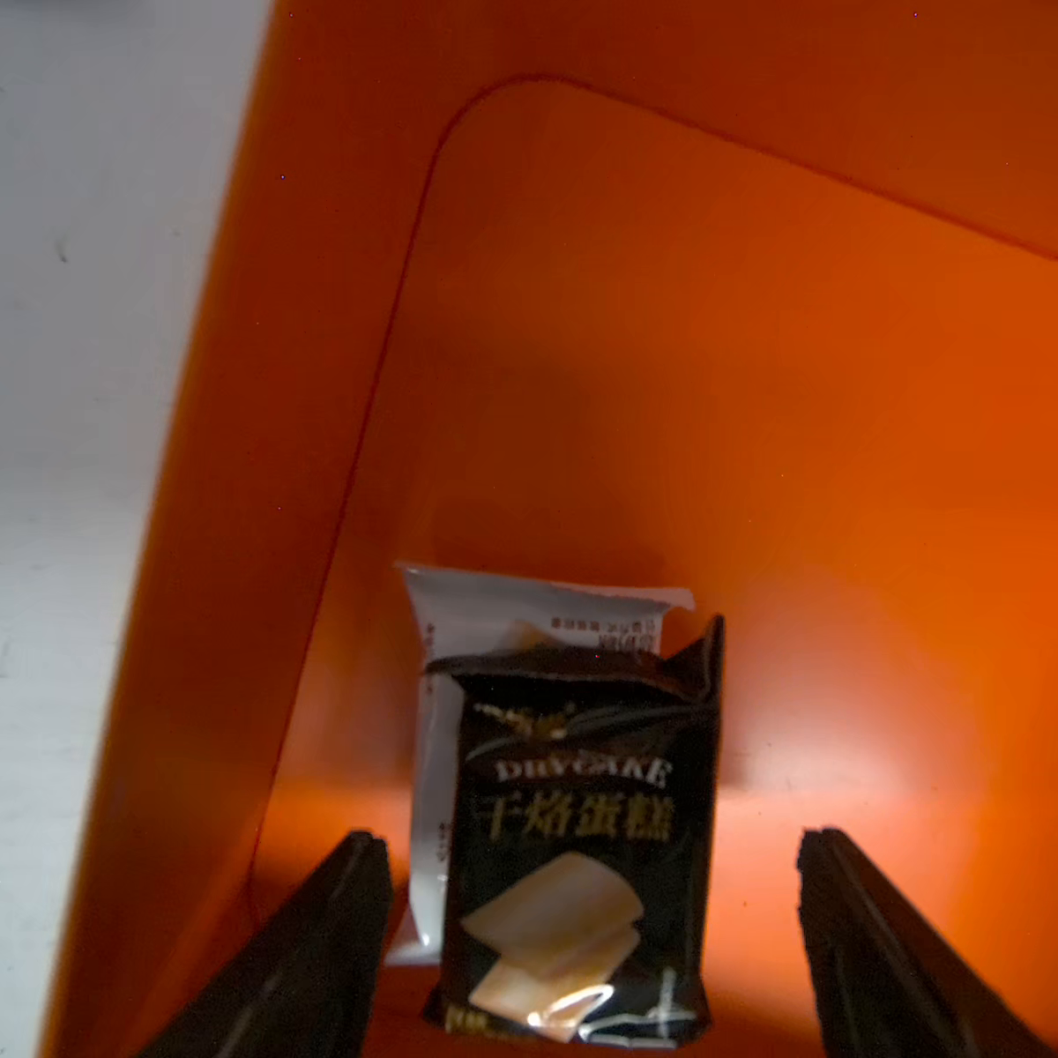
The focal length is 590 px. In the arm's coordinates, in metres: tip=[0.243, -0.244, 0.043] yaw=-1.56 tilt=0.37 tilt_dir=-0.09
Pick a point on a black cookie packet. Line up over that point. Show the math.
Black cookie packet: at (576, 853)
Spot straight below the gripper: (598, 853)
Offset right in the picture ≈ -0.004 m
Offset up in the picture ≈ 0.001 m
Picture right, in the arm's axes = (cos(yaw), sin(yaw)) = (cos(-1.56), sin(-1.56)) = (0.011, -1.000)
Picture up, in the arm's axes = (-sin(yaw), cos(yaw)) = (1.000, 0.011)
Move = offset right · picture right + offset up · picture up = -0.004 · (0.011, -1.000) + 0.001 · (1.000, 0.011) = (0.001, 0.004) m
Target = tip + move = (0.243, -0.244) + (0.001, 0.004) = (0.244, -0.240) m
Length of the move = √(0.001² + 0.004²) = 0.004 m
Already lined up (within 0.02 m)? 0.004 < 0.02, so yes
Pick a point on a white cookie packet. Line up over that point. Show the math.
White cookie packet: at (465, 623)
Spot straight below the gripper: (598, 853)
Offset right in the picture ≈ -0.024 m
Offset up in the picture ≈ 0.032 m
Picture right, in the arm's axes = (cos(yaw), sin(yaw)) = (cos(-1.56), sin(-1.56)) = (0.011, -1.000)
Picture up, in the arm's axes = (-sin(yaw), cos(yaw)) = (1.000, 0.011)
Move = offset right · picture right + offset up · picture up = -0.024 · (0.011, -1.000) + 0.032 · (1.000, 0.011) = (0.032, 0.024) m
Target = tip + move = (0.243, -0.244) + (0.032, 0.024) = (0.275, -0.220) m
Length of the move = √(0.032² + 0.024²) = 0.040 m
Already lined up (within 0.02 m)? 0.040 ≥ 0.02, so no
